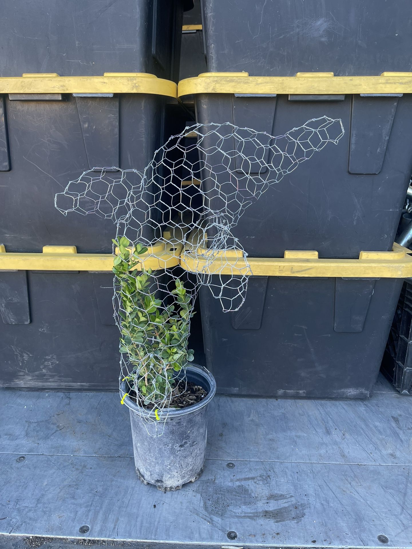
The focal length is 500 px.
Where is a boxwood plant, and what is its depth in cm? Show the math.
Position in the image: (150, 327)
Edges: (124, 236), (165, 406)
Size in the image = √((165 − 124)² + (406 − 236)²) = 175 px
Real size ≈ 29.5 cm
Distance = focal length × real size / size in the image = 500 × 29.5 / 175 = 84.3 cm
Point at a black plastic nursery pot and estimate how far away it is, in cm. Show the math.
Position in the image: (172, 437)
Edges: (153, 484), (199, 367)
Size in the image = √((199 − 153)² + (484 − 367)²) = 126 px
Real size ≈ 22.1 cm
Distance = focal length × real size / size in the image = 500 × 22.1 / 126 = 87.7 cm
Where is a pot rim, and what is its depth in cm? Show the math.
Position in the image: (178, 410)
Edges: (129, 409), (215, 386)
Size in the image = √((215 − 129)² + (409 − 386)²) = 89 px
Real size ≈ 15.1 cm
Distance = focal length × real size / size in the image = 500 × 15.1 / 89 = 84.8 cm
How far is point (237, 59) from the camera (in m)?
0.882
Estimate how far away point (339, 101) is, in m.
0.899
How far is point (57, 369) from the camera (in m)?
1.106
